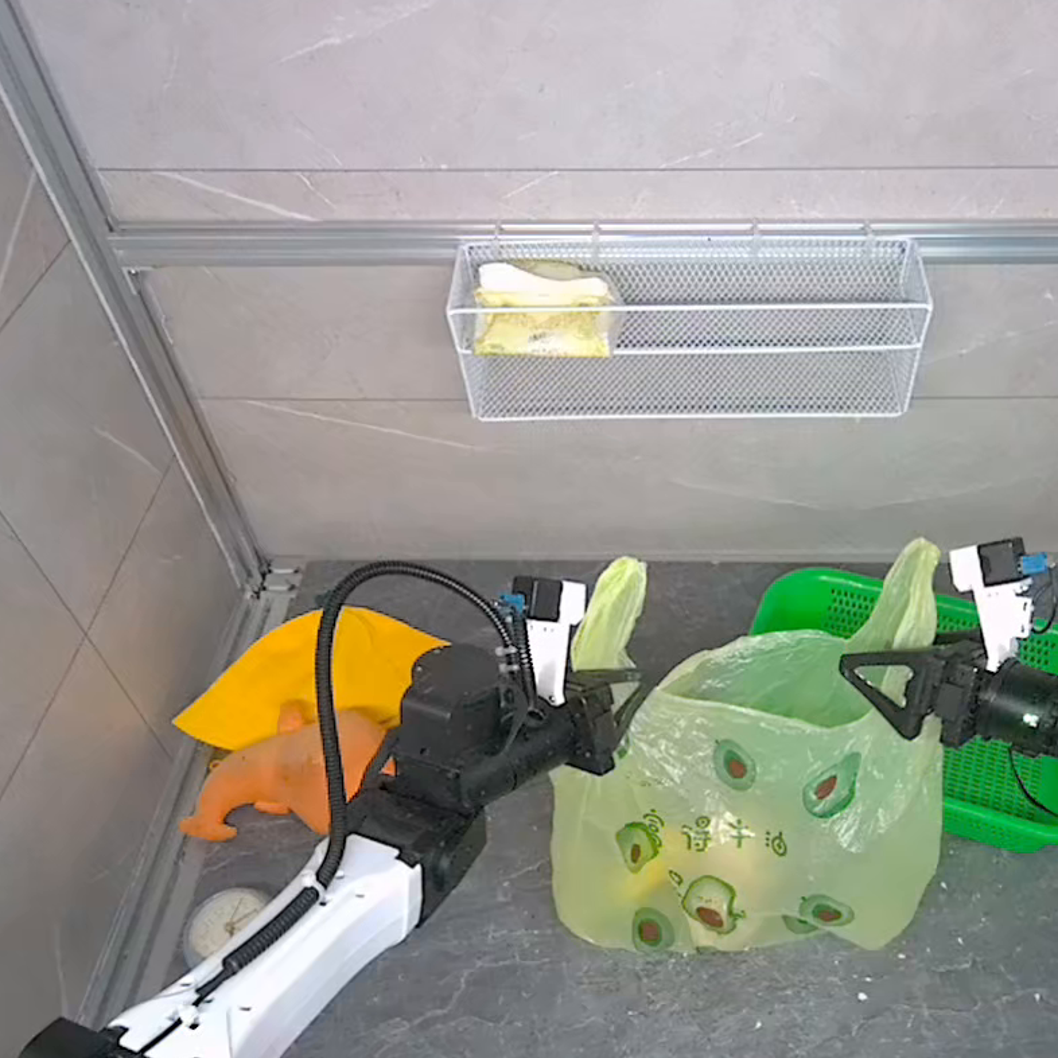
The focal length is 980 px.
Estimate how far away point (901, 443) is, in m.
1.132
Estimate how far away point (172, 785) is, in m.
1.093
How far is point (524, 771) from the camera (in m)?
0.693
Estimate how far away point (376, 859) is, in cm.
58.1
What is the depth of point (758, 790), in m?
0.774
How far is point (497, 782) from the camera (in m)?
0.681
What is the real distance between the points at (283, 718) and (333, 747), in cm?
46.1
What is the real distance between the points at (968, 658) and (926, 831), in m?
0.176
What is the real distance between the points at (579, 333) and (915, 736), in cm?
46.2
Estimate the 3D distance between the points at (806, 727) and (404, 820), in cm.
30.7
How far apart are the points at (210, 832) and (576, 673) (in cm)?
49.4
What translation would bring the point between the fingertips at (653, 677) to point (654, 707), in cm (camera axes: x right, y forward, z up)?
0.1, -0.8, -2.4
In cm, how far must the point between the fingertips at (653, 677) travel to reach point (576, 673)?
7.9
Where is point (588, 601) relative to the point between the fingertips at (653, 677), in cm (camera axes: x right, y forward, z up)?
-4.6, -7.2, 5.9
